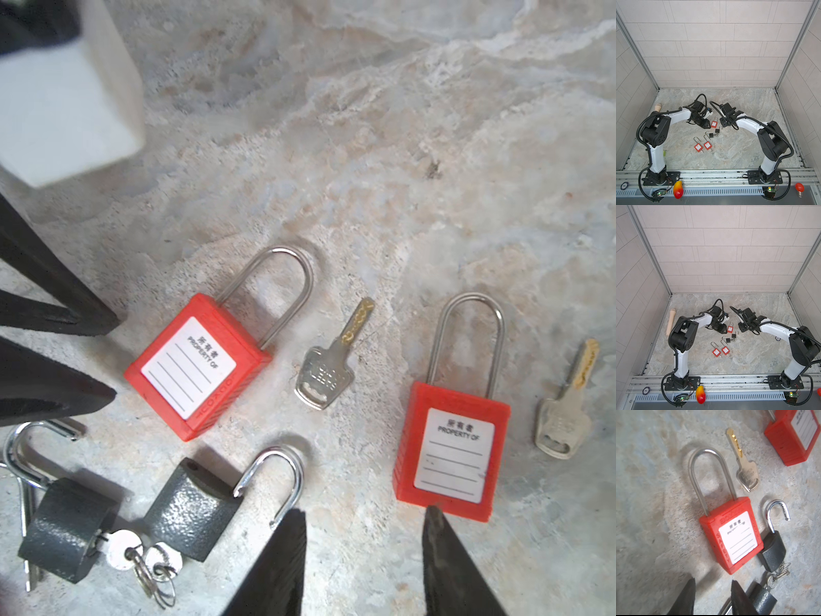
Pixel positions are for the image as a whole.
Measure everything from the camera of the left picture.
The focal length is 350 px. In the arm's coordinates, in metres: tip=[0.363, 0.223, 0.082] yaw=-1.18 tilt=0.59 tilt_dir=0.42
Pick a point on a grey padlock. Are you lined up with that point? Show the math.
Grey padlock: at (195, 512)
Going straight down, the gripper lands at: (354, 466)
Error right in the image ≈ -0.068 m
Error up in the image ≈ -0.015 m
Image right, in the arm's axes = (cos(yaw), sin(yaw)) = (cos(-1.18), sin(-1.18)) = (0.381, -0.925)
Image up, in the arm's axes = (-sin(yaw), cos(yaw)) = (0.925, 0.381)
Move = error right × image right + error up × image up = -0.068 × (0.381, -0.925) + (-0.015) × (0.925, 0.381) = (-0.040, 0.057) m
Target = tip + move = (0.363, 0.223) + (-0.040, 0.057) = (0.323, 0.280) m
Length of the move = √((-0.040)² + 0.057²) = 0.070 m
Lined up (within 0.02 m)? 0.070 ≥ 0.02, so no
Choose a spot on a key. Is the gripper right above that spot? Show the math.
Key: at (333, 362)
Going straight down, the gripper lands at: (354, 466)
Error right in the image ≈ -0.009 m
Error up in the image ≈ 0.044 m
Image right, in the arm's axes = (cos(yaw), sin(yaw)) = (cos(-1.18), sin(-1.18)) = (0.381, -0.925)
Image up, in the arm's axes = (-sin(yaw), cos(yaw)) = (0.925, 0.381)
Move = error right × image right + error up × image up = -0.009 × (0.381, -0.925) + 0.044 × (0.925, 0.381) = (0.037, 0.025) m
Target = tip + move = (0.363, 0.223) + (0.037, 0.025) = (0.400, 0.248) m
Length of the move = √(0.037² + 0.025²) = 0.045 m
Lined up (within 0.02 m)? 0.045 ≥ 0.02, so no
